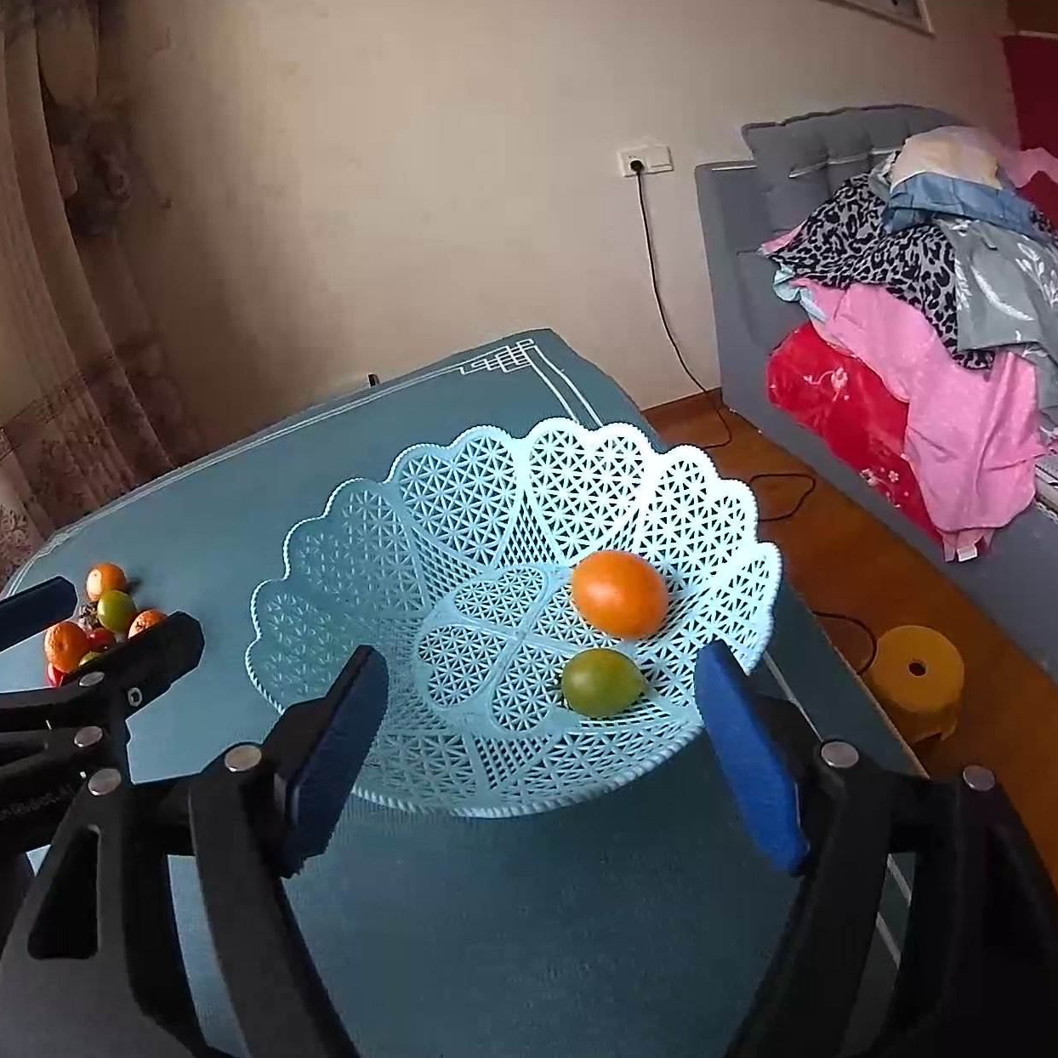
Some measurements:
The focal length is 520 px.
> Find the real distance, not the image one, between the small yellow stool at (x=917, y=672) and the orange fruit at (x=619, y=591). Use centimetres.
81.5
> From this photo, how wide is the orange fruit at (x=619, y=591)? Use centimetres.
4.3
> At what distance from the camera does the small yellow stool at (x=917, y=672) appear? Use centimetres.
69.5
> Quick check: how far is the green tomato at (x=600, y=679) from the light blue lattice basket at (x=444, y=564)? Use centimetres.
12.1
> What's the distance from my viewpoint to the green tomato at (x=600, y=679)? Use centimetres.
18.4
